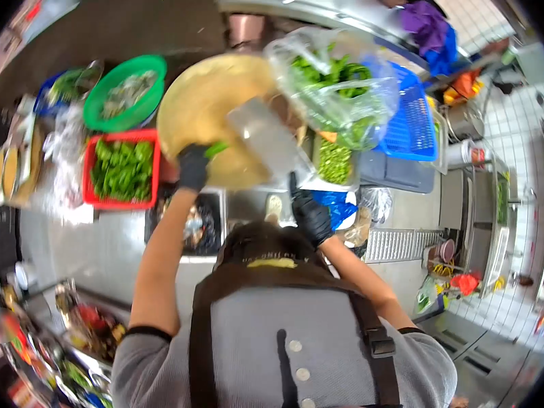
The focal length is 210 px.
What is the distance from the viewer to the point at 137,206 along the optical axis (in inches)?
22.50

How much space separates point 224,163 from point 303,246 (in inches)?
11.76

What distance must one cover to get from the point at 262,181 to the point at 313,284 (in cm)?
38.0

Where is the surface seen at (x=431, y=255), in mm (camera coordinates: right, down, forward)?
(1907, 594, 1907)

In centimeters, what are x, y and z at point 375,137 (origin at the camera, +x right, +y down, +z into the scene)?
(30.3, -19.8, 54.2)

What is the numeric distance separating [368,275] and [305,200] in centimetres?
20.9

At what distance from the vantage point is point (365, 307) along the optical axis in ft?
0.679

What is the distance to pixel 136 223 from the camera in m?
1.313

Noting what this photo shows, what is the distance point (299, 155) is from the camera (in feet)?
1.591

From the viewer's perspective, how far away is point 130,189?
21.19 inches

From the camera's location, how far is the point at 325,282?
0.833ft

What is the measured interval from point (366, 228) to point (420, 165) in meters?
0.697

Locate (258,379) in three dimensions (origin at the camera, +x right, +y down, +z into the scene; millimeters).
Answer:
(-11, 148, 130)

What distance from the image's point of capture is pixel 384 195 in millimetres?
1515

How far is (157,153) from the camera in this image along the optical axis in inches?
20.87

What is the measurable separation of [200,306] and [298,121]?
1.692 ft

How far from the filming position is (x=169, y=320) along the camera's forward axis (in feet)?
0.762
